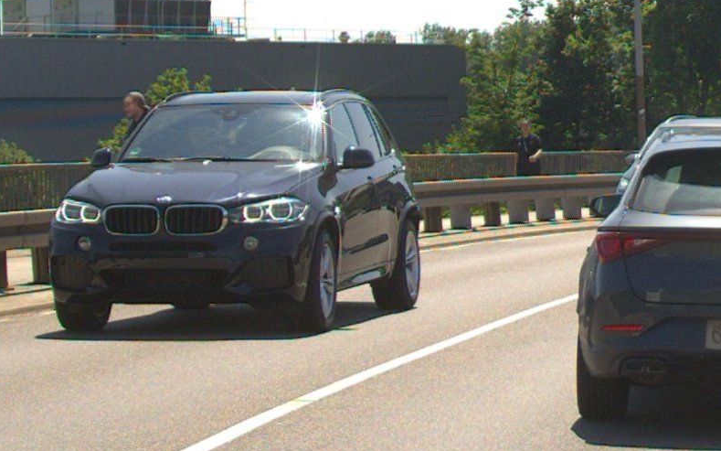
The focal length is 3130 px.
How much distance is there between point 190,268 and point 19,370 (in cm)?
314

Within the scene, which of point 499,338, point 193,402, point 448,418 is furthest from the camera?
point 499,338

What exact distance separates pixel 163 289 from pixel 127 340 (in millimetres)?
729

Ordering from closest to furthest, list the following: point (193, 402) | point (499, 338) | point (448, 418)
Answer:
1. point (448, 418)
2. point (193, 402)
3. point (499, 338)

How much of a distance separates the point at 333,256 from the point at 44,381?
4523 millimetres

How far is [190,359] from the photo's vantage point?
787 inches

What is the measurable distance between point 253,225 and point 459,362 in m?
3.05

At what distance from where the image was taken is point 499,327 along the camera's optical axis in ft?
76.3

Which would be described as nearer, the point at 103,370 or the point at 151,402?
the point at 151,402

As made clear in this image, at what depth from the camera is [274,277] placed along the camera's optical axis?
22.1m

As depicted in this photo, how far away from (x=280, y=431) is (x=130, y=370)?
3.98m

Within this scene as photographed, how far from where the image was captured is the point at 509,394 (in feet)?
58.5

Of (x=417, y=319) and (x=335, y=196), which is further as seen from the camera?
(x=417, y=319)

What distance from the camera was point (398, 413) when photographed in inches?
642

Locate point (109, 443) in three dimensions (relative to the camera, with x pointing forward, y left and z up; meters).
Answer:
(14.79, 1.17, -1.01)

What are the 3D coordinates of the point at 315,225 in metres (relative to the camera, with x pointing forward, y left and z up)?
(22.42, 0.32, 0.00)

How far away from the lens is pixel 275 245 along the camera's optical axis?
72.8 feet

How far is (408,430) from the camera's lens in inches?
604

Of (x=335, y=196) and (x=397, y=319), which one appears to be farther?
(x=397, y=319)

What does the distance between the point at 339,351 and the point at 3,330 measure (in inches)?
110

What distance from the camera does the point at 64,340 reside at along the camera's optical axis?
21961 millimetres

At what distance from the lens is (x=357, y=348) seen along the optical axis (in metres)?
21.1

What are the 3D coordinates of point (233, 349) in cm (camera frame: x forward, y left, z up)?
(2086, 84, -82)
